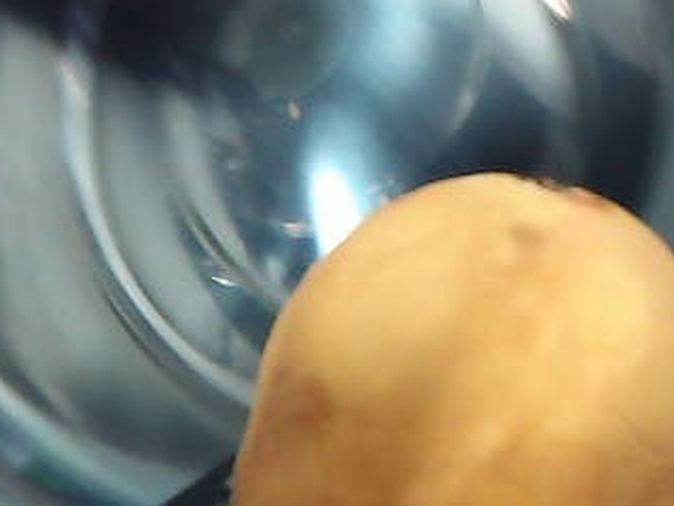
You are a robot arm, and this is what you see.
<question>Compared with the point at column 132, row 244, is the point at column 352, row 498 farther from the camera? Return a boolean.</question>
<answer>False</answer>
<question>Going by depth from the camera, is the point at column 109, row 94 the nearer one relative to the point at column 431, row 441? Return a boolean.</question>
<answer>False</answer>
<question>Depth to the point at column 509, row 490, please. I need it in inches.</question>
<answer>3.4 in</answer>
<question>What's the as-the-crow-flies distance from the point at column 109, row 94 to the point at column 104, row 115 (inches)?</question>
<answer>0.3 in</answer>
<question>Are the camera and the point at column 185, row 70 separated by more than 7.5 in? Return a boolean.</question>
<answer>True</answer>
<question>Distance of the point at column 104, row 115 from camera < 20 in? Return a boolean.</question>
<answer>True</answer>
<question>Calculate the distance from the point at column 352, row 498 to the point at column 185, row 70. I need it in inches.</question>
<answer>10.2 in</answer>
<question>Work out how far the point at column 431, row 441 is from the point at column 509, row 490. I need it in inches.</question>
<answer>0.3 in</answer>
